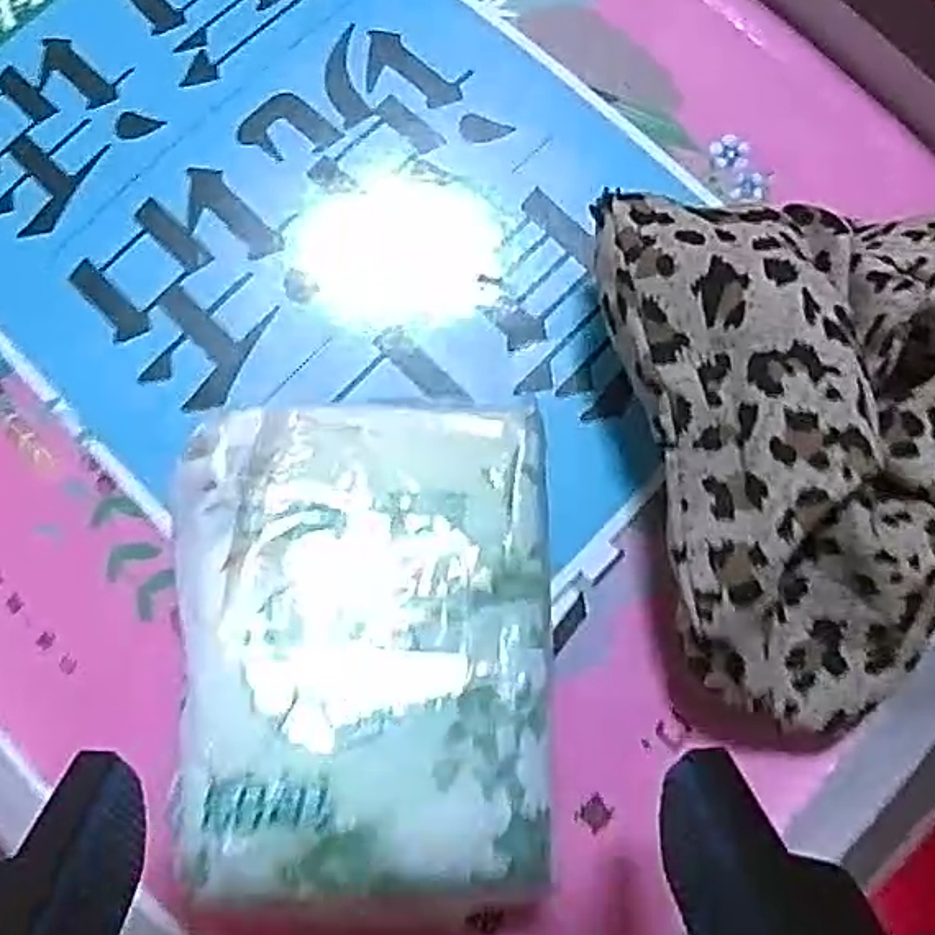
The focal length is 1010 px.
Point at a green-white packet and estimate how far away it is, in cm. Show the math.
Location: (360, 555)
Opposite edges: (361, 407), (361, 919)
Span in the image = 919 - 407 = 512 px
Real span ≈ 7.5 cm
Depth = focal length * real span / span in the image = 1010 * 7.5 / 512 = 14.8 cm
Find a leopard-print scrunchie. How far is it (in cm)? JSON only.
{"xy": [862, 401], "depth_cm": 14.1}
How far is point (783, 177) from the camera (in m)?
0.180
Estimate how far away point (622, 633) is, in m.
0.167
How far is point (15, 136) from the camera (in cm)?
18.2
